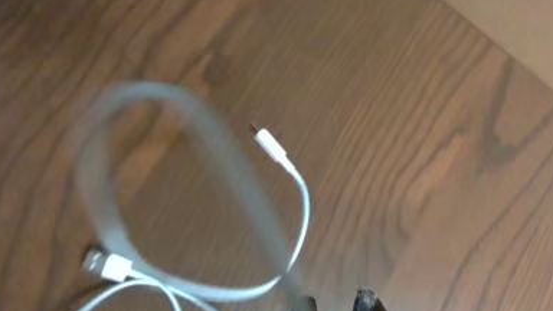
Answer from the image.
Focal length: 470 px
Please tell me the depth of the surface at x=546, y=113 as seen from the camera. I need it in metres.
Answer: Somewhere near 0.386 m.
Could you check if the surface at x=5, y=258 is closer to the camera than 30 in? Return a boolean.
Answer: true
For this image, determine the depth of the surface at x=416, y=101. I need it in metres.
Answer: I'd estimate 0.363 m.
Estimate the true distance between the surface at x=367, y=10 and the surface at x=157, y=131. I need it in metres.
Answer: Approximately 0.186 m.
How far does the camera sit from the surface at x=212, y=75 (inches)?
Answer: Looks like 13.2 in.
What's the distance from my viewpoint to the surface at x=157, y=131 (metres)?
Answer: It's 0.322 m away.
